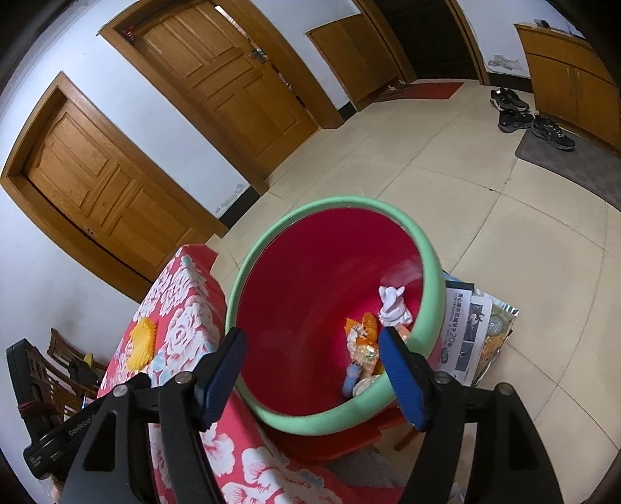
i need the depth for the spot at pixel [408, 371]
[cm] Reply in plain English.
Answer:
The spot at pixel [408, 371] is at a depth of 7.9 cm.
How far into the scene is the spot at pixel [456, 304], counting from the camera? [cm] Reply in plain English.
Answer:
The depth of the spot at pixel [456, 304] is 34.9 cm.
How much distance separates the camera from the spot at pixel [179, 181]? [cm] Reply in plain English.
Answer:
The spot at pixel [179, 181] lies at roughly 139.5 cm from the camera.
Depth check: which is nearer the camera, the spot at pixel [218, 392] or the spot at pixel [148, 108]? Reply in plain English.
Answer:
Measured from the camera, the closer of the spot at pixel [218, 392] and the spot at pixel [148, 108] is the spot at pixel [218, 392].
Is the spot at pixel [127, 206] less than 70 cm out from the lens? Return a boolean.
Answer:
false
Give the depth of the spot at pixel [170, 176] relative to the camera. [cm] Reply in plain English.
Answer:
From the viewpoint of this photo, the spot at pixel [170, 176] is 135.0 cm away.
